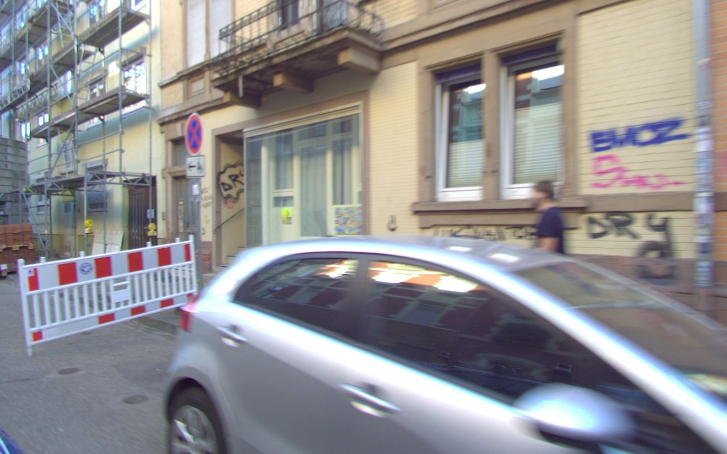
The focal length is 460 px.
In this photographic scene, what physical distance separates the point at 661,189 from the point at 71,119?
15.8 metres

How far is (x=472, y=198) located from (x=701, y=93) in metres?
2.69

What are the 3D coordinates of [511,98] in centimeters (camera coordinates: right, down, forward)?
(198, -166, 606)

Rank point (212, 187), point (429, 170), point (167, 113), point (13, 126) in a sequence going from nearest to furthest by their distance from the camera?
1. point (429, 170)
2. point (212, 187)
3. point (167, 113)
4. point (13, 126)

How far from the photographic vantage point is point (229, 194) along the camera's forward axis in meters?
10.4

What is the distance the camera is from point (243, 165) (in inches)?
423

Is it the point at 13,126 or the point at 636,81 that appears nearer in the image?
the point at 636,81

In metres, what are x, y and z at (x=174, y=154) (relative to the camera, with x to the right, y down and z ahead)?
(-4.85, -1.81, 11.65)

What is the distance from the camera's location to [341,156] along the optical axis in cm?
879

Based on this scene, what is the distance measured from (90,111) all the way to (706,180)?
14577 millimetres

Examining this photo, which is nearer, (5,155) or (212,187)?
(212,187)

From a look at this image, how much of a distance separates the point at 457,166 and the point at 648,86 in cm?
254

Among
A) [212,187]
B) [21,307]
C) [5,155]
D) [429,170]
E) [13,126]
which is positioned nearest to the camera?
[429,170]

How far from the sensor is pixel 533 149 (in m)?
5.92

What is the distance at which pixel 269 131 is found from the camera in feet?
29.4

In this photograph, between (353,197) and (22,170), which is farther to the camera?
(22,170)

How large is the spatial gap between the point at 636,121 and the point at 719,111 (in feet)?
2.29

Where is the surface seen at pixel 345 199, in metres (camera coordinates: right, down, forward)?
(-0.34, -0.52, 8.65)

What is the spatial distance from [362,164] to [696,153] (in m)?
5.07

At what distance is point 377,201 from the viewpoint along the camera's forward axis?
23.5 ft

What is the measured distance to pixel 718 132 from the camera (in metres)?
4.40

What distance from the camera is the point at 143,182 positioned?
1395 centimetres

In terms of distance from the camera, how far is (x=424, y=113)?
655 cm
